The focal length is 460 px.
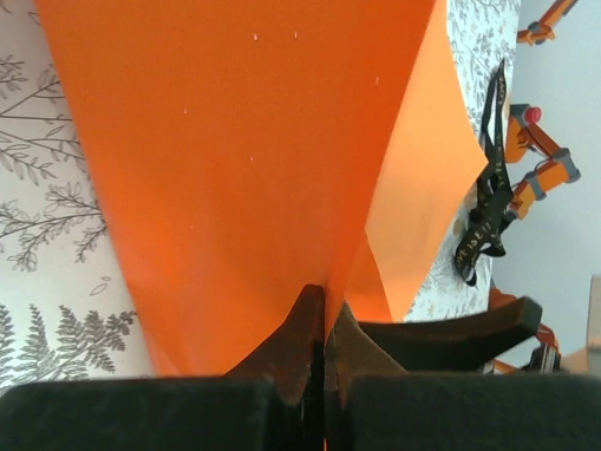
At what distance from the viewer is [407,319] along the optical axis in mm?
498

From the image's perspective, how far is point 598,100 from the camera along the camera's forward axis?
25.80 inches

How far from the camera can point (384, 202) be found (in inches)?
17.07

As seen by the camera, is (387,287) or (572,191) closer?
(387,287)

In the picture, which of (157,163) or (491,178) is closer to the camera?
(157,163)

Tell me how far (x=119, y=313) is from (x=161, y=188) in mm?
74

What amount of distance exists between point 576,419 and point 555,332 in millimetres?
789

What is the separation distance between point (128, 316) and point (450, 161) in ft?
1.325

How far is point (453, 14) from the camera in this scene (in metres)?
0.494

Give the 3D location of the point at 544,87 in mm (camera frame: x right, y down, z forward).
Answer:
(378, -213, 700)

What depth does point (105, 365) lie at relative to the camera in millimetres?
241

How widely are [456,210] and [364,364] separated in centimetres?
50.7

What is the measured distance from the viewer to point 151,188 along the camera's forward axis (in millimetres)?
220

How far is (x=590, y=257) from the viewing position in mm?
668

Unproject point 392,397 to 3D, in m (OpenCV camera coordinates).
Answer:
(0.007, 0.012, 0.032)

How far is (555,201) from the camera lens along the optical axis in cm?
69.6

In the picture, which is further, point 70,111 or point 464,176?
point 464,176

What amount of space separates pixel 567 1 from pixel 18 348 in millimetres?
805

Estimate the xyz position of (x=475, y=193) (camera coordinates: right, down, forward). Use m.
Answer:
(0.231, -0.043, 0.601)

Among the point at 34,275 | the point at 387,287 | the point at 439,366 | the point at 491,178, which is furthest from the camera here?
the point at 491,178

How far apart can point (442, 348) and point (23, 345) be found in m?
0.201

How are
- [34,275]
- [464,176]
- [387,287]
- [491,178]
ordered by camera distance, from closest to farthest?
1. [34,275]
2. [387,287]
3. [464,176]
4. [491,178]

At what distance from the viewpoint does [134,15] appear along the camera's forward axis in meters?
0.195
